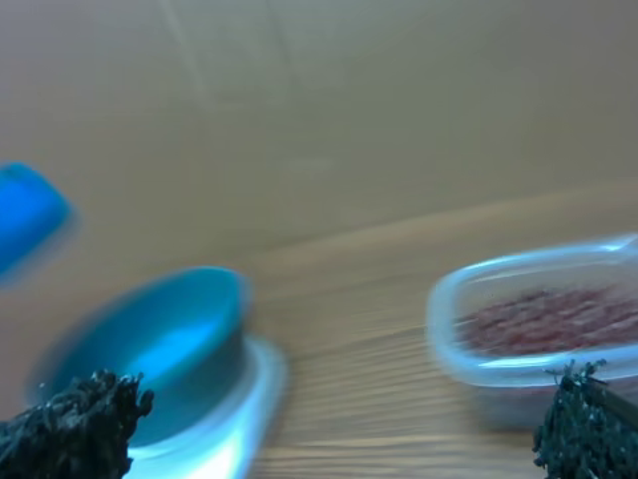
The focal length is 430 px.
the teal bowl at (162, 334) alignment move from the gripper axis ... 181 mm to the left and 187 mm down.
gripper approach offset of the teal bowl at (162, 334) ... 266 mm.
